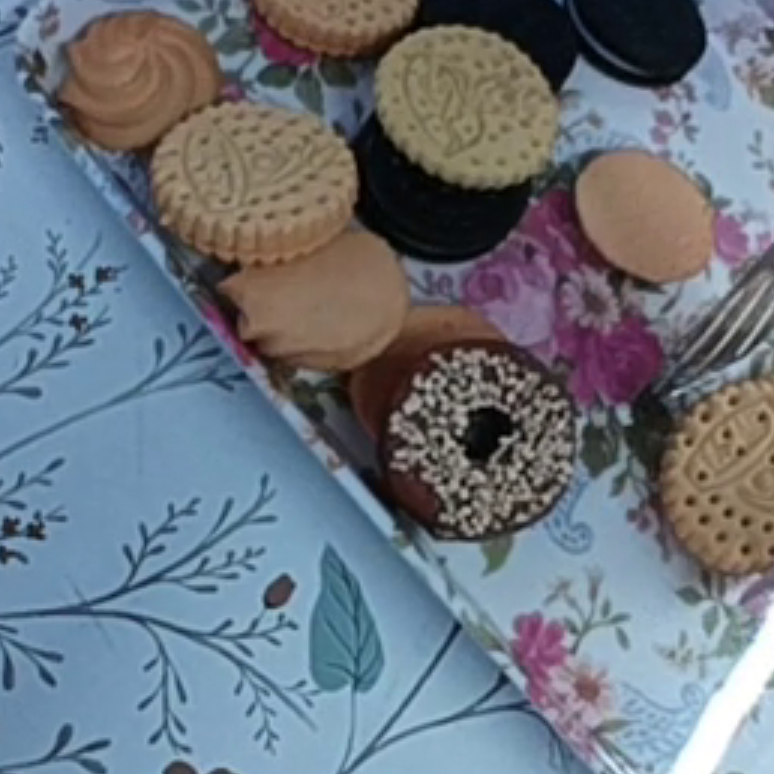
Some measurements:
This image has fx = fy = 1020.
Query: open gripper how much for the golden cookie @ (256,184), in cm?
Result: 4.6 centimeters.
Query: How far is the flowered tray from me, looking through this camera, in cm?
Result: 23.8 centimeters.
